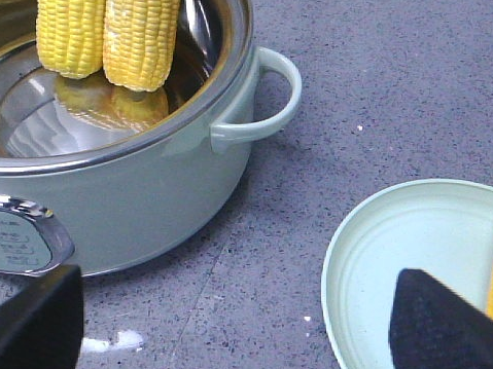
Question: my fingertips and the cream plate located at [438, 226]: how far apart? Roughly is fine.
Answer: 0.29 meters

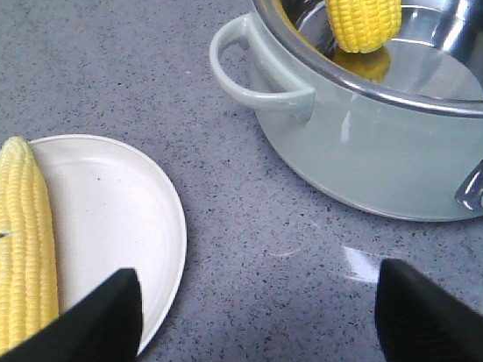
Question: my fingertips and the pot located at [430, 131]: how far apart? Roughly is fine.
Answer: 0.14 meters

